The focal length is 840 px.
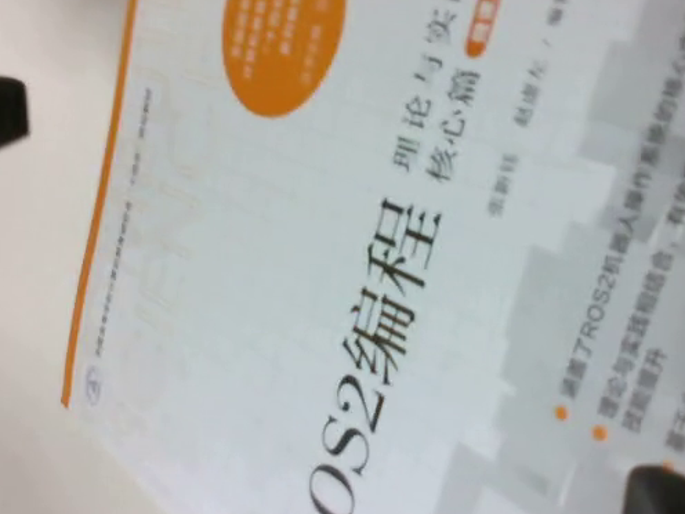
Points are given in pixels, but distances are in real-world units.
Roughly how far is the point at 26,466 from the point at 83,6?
0.770ft

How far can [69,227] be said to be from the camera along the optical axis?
41.5 centimetres

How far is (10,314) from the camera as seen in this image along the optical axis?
0.452 metres

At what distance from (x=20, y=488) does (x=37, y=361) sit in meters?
0.072

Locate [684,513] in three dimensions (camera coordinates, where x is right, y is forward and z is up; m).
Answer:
(0.040, 0.097, -0.030)

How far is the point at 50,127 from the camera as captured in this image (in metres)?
0.427

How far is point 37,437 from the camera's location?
43.3 centimetres

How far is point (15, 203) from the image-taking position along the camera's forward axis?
449 millimetres

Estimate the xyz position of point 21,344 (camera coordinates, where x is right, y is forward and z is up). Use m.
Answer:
(-0.169, 0.444, -0.047)

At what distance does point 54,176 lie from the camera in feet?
1.389

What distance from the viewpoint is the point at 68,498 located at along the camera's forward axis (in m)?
0.413

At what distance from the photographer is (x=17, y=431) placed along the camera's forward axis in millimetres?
447

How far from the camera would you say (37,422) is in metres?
0.433

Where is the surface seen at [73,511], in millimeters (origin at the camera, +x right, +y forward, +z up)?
(-132, 411, -126)
